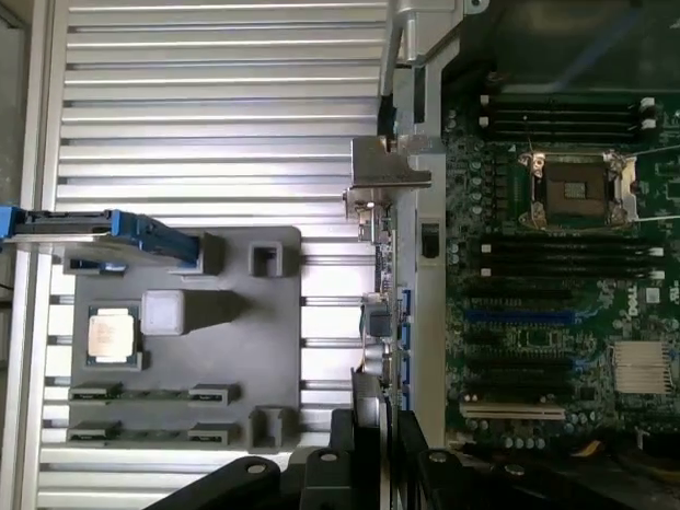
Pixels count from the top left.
fixture (x, y): (209,373)
square silver CPU chip pixel: (113,332)
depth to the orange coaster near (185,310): not in view
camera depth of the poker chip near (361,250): no poker chip in this image
